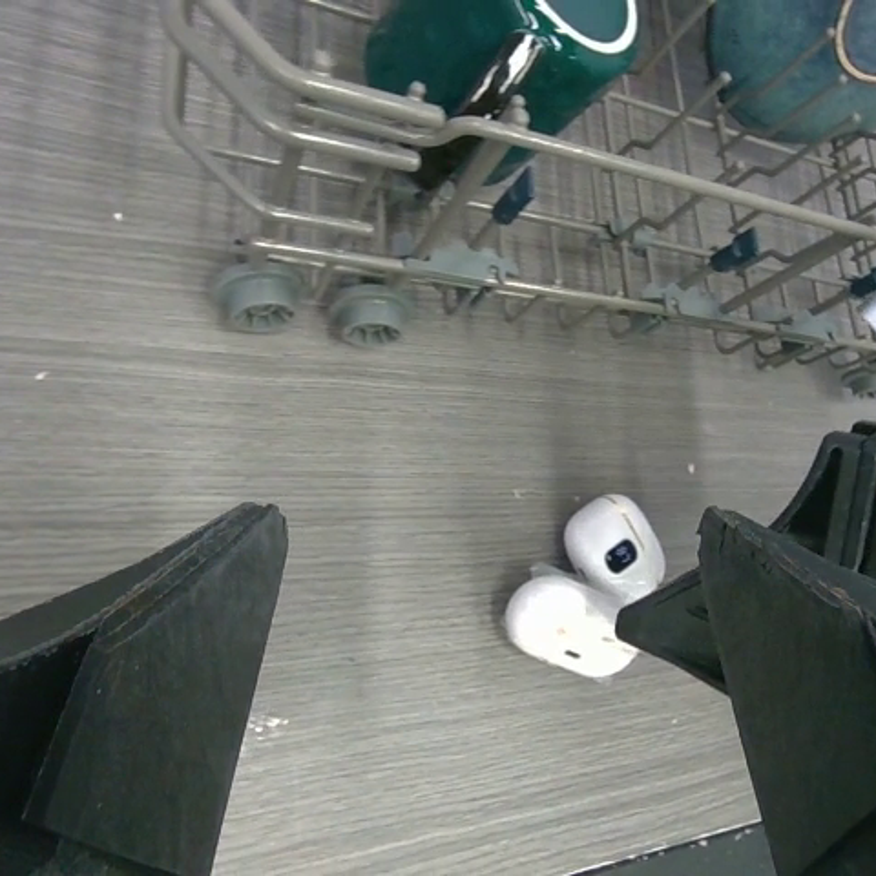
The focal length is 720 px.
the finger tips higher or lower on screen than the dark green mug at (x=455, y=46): Lower
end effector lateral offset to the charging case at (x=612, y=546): 5 centimeters right
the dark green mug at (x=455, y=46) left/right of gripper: Left
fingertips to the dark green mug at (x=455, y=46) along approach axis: 20 centimeters
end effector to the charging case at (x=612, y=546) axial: 10 centimeters
